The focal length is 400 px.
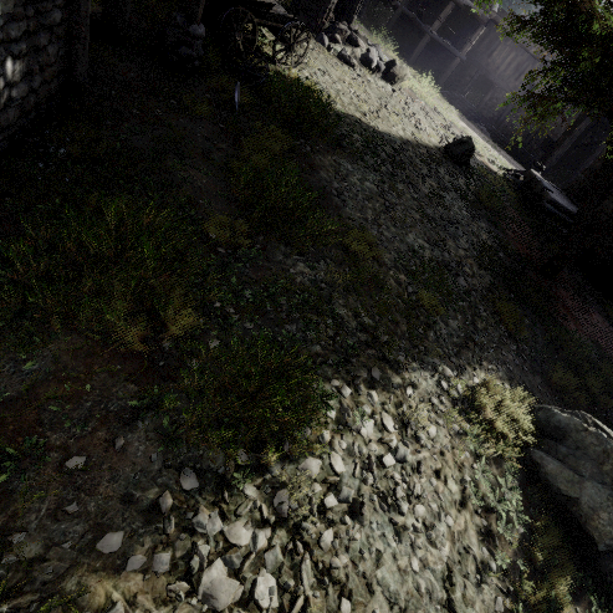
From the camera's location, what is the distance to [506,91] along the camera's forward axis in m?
25.4

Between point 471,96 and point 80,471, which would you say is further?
point 471,96

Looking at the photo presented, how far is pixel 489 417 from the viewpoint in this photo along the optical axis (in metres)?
5.79

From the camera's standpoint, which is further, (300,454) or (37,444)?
(300,454)

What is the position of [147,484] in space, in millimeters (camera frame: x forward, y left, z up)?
(3479, 1290, -1454)

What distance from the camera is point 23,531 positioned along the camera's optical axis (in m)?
3.05

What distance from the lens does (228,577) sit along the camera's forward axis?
3.30 metres

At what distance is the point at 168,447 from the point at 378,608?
237cm

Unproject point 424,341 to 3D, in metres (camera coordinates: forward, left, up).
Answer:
(6.20, -1.90, -0.54)

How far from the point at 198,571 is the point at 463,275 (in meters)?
7.49

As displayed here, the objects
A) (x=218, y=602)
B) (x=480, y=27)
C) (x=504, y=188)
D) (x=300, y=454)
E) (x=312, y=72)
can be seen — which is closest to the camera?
(x=218, y=602)

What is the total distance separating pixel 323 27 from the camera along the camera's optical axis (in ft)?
46.5

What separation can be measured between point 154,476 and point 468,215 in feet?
35.1

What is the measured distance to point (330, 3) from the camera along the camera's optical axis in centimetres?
1352

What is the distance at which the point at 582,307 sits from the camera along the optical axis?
11677 millimetres

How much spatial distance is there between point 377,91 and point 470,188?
508cm

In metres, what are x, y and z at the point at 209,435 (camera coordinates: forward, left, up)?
(3.66, 0.84, -1.13)

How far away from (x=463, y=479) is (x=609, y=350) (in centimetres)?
882

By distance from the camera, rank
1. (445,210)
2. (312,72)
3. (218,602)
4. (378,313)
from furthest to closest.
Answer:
1. (312,72)
2. (445,210)
3. (378,313)
4. (218,602)

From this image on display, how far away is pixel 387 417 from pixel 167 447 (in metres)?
2.60

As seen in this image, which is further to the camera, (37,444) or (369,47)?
(369,47)

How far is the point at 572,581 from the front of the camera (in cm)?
471

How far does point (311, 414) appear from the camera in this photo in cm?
451
